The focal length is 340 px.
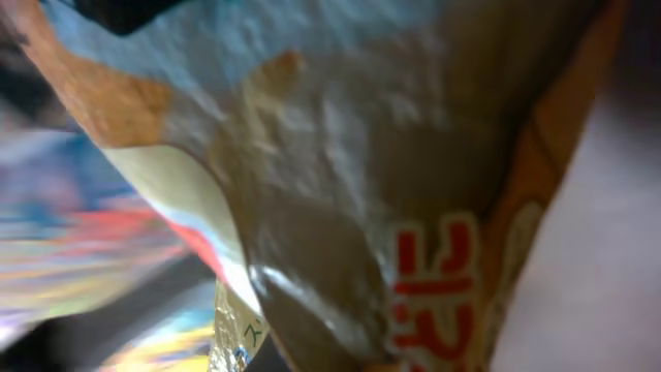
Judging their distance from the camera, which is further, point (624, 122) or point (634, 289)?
point (634, 289)

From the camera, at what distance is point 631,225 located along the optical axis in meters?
0.107

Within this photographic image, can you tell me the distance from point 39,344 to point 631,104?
0.561 meters

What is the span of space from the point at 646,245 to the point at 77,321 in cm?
53.4

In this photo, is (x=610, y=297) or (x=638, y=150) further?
(x=610, y=297)

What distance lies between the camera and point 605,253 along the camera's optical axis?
0.391ft

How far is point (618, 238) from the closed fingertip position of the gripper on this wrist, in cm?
10.2

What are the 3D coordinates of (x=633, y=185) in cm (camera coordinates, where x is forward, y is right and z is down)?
(10.1, 9.3, 0.0)

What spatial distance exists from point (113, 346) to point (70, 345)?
0.044 m

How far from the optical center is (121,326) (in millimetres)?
412

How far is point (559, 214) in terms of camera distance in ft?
0.420

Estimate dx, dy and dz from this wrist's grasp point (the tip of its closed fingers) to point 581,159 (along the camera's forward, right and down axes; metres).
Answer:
(0.015, 0.085, -0.043)

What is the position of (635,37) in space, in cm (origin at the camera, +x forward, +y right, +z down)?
(8.4, 7.8, -3.7)

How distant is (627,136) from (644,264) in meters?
0.045

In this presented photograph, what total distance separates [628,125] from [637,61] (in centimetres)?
1.8

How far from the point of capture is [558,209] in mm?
127

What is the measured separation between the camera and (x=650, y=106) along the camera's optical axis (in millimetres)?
88

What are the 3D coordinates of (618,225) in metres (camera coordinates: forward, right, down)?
(0.111, 0.097, 0.014)

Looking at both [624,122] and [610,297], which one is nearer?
[624,122]

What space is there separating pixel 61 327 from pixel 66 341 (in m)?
0.021

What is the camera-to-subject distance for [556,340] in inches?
6.53

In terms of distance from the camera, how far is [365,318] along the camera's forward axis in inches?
2.71

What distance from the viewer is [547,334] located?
16.9 centimetres
